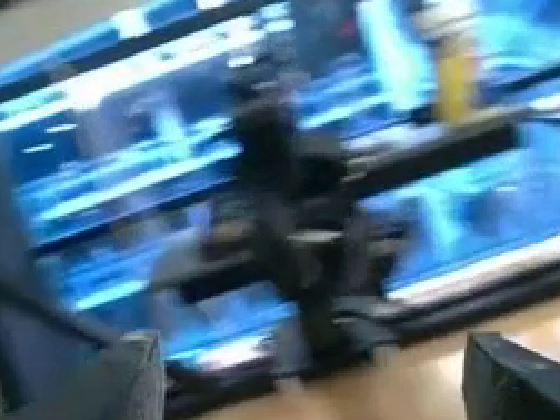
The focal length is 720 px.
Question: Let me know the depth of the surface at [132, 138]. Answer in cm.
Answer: 261.1 centimetres

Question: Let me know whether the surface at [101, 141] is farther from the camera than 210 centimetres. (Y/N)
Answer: Y

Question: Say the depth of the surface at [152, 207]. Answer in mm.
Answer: 2647 millimetres

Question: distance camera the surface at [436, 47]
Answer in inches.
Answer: 48.0 inches

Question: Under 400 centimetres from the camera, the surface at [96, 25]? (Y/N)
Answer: Y

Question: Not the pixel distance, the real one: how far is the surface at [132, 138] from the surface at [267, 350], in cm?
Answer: 197.1 centimetres

